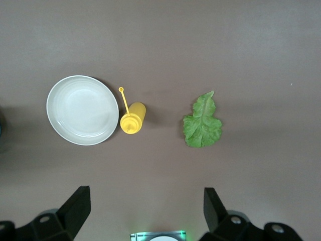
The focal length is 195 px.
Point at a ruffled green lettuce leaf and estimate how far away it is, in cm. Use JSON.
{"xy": [201, 122], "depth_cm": 55.4}
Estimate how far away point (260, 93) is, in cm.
55.1
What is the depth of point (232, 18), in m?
0.496
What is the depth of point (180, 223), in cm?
67.5
